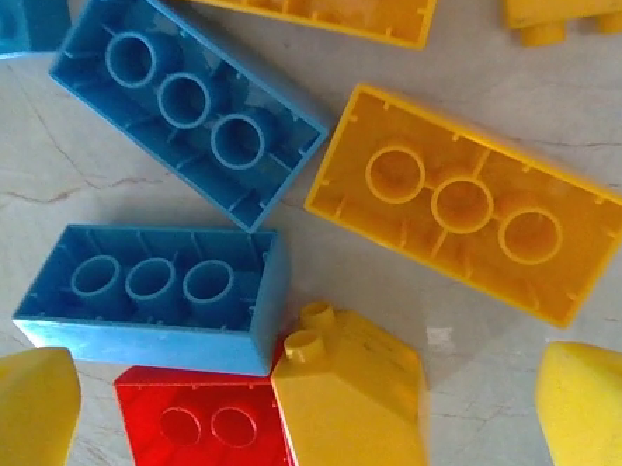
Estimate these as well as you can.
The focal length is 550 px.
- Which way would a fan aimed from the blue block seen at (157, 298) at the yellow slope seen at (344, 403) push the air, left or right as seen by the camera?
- Right
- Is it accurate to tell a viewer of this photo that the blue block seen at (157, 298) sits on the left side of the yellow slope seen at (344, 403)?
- Yes
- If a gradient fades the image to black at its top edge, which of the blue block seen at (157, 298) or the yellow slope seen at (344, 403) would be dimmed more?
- The blue block
